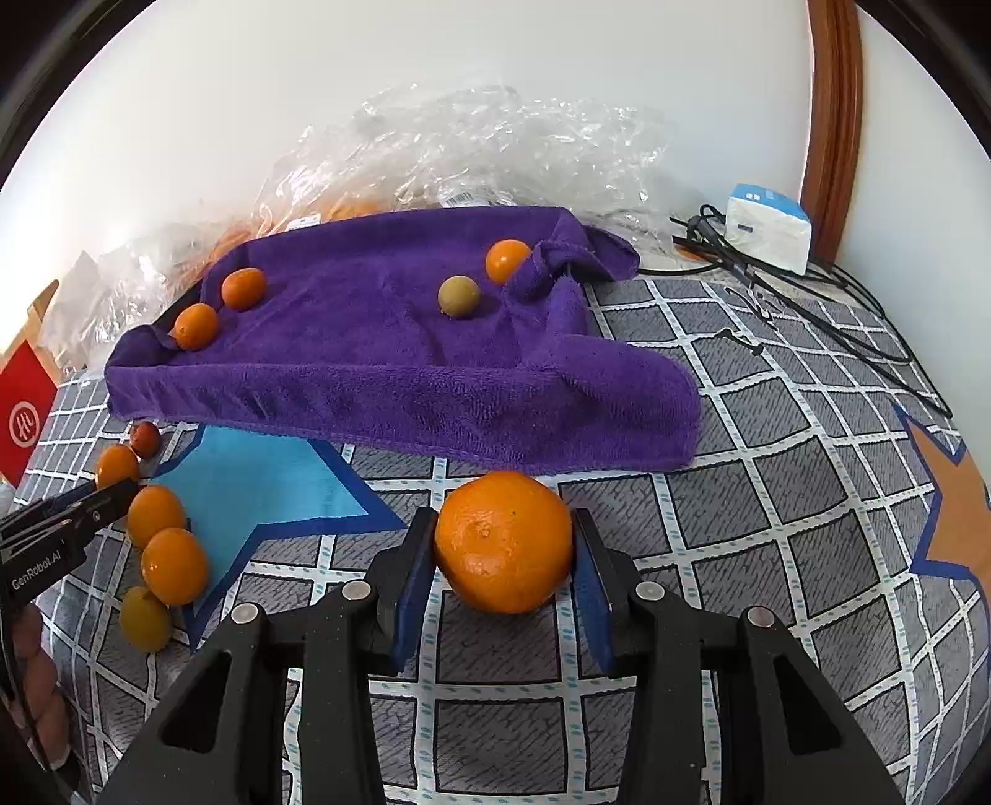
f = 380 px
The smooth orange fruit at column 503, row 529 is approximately 3.7 centimeters in width.
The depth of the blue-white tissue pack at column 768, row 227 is 25.5 centimeters.
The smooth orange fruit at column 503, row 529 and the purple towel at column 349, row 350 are 15.2 centimeters apart.
